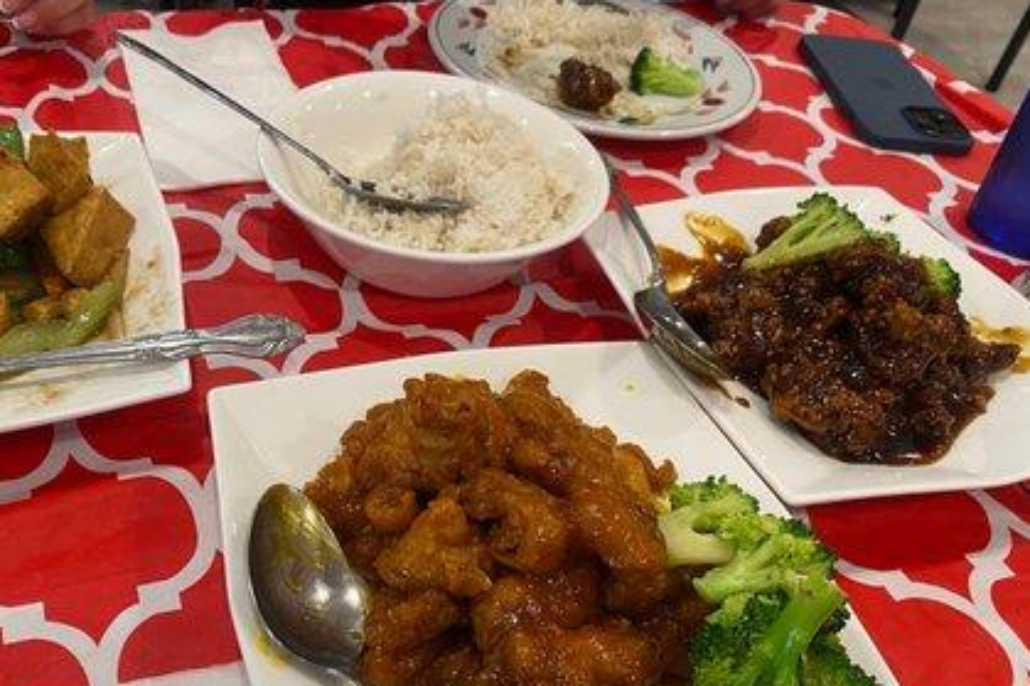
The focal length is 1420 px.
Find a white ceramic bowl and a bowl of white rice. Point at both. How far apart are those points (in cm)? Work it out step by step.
White ceramic bowl: at (377, 131), depth: about 70.9 cm
Bowl of white rice: at (436, 161), depth: about 67.4 cm
Gap across the image: about 3.5 cm
Depth gap = 70.9 - 67.4 = 3.5 cm
Total distance = sqrt(gap across the image^2 + depth gap^2) = sqrt(3.5^2 + 3.5^2) = 4.9 cm
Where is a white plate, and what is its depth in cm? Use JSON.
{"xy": [706, 55], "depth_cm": 83.3}
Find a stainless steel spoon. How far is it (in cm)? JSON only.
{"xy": [301, 148], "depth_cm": 66.1}
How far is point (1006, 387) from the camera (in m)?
0.62
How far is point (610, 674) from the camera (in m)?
0.47
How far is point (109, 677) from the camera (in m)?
0.51
